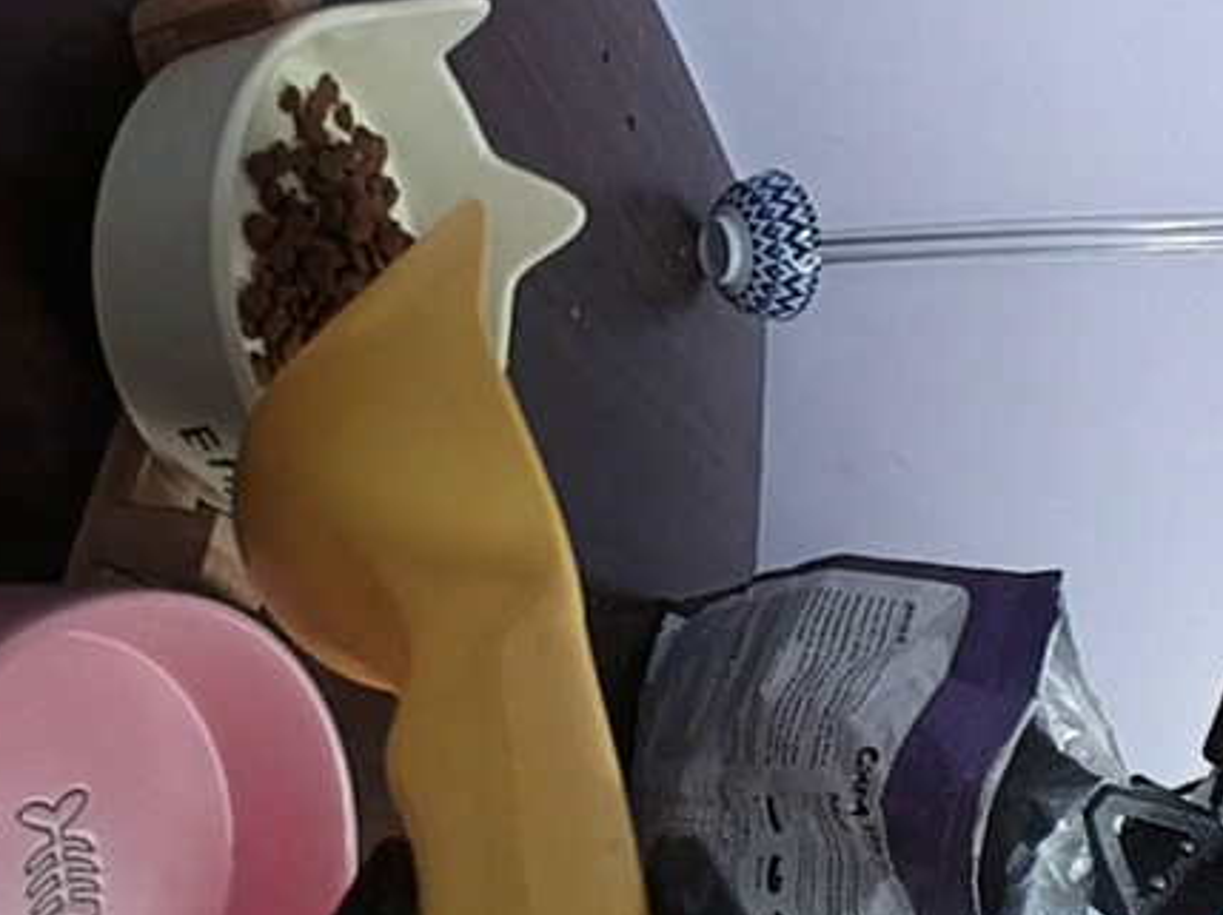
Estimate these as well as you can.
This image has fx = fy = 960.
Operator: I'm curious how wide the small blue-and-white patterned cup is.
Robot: 8.9 centimetres.
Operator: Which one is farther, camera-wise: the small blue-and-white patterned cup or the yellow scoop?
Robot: The small blue-and-white patterned cup.
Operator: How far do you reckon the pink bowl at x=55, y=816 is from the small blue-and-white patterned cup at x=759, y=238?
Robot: 60.6 centimetres.
